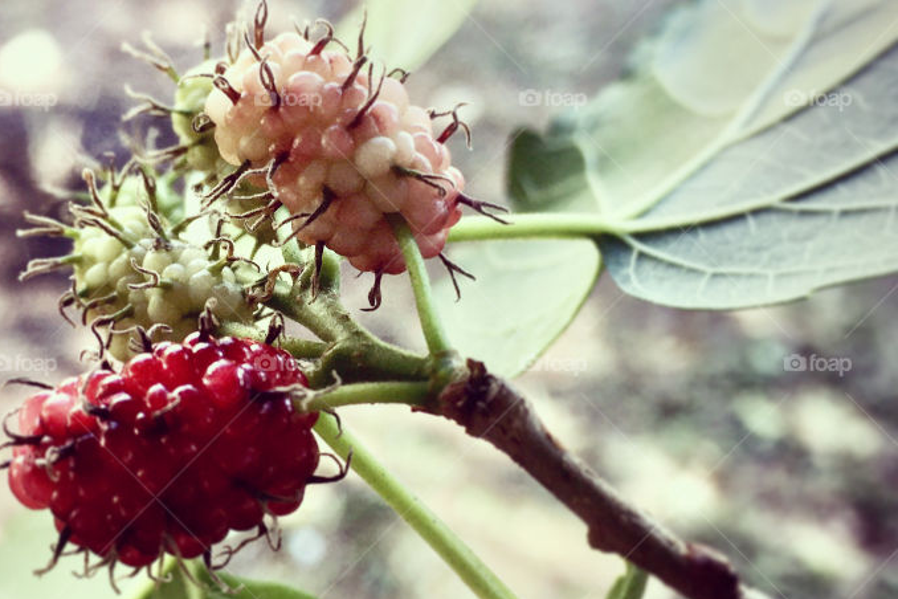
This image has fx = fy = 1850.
A grasp on the red mulberry @ 168,449 requires a jaw opening of about 1.3 centimetres.
The picture puts the unripe green mulberry @ 146,272 at a depth of 11.9 centimetres.
A gripper closing on the unripe green mulberry @ 146,272 needs an opening of about 1.1 centimetres.
At its longest, the red mulberry @ 168,449 measures roughly 1.9 centimetres.
